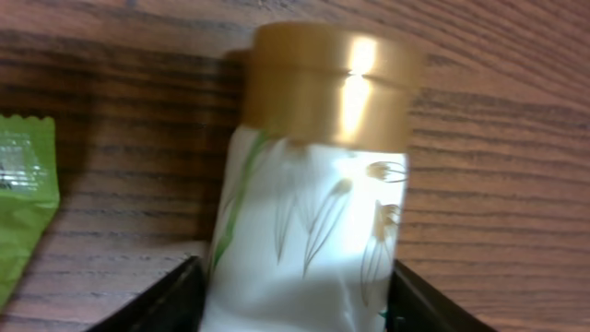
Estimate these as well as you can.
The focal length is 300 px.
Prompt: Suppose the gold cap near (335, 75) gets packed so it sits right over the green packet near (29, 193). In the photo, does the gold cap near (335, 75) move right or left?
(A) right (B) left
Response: B

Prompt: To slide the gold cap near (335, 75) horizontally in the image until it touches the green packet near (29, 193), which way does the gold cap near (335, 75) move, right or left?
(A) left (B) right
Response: A

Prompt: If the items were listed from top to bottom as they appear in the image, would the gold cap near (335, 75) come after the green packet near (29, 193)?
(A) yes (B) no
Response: B

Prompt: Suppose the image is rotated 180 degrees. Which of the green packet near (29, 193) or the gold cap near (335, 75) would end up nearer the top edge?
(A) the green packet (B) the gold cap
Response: A

